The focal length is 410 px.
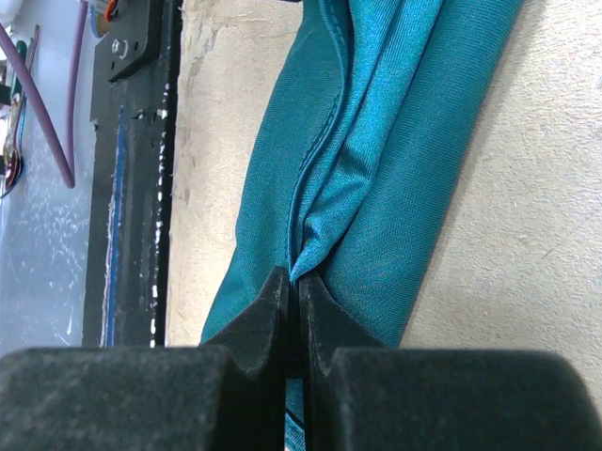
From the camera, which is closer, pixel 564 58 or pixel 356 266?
pixel 564 58

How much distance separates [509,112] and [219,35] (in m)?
0.164

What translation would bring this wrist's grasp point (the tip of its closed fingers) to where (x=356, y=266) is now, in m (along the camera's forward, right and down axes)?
(-0.025, 0.019, -0.005)

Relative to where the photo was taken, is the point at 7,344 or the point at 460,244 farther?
the point at 7,344

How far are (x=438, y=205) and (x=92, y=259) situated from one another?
279mm

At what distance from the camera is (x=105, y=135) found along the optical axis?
0.312m

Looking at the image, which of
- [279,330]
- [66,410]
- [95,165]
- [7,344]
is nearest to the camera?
[66,410]

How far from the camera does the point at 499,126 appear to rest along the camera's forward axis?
0.361ft

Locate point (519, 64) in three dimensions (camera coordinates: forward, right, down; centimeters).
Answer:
(10.8, 5.8, -4.2)

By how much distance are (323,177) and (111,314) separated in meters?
0.218

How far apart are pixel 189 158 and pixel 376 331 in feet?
0.504

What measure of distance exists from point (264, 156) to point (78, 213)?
0.255m

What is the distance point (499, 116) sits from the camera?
110mm

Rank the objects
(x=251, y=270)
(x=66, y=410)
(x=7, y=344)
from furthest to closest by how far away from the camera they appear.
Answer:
(x=7, y=344) > (x=251, y=270) > (x=66, y=410)

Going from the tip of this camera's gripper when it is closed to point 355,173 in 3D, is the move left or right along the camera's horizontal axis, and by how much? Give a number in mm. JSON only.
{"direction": "right", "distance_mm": 19}

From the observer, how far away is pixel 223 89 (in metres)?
0.210

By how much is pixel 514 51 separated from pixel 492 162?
3.0cm

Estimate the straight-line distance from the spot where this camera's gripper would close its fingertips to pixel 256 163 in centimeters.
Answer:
4.5

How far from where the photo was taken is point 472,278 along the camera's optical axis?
11.2 centimetres

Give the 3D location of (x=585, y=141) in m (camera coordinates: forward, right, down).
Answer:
(0.096, 0.067, -0.020)

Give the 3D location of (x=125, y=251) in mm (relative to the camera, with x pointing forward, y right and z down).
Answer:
(273, -118, 17)

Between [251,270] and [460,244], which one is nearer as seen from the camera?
[460,244]

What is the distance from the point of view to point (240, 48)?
203 mm

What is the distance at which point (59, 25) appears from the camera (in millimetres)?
440

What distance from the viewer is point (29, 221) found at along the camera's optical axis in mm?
466

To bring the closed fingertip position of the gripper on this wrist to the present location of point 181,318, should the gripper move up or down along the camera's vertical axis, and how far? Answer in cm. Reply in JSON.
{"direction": "down", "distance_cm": 3.3}

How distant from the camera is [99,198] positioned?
12.27 inches
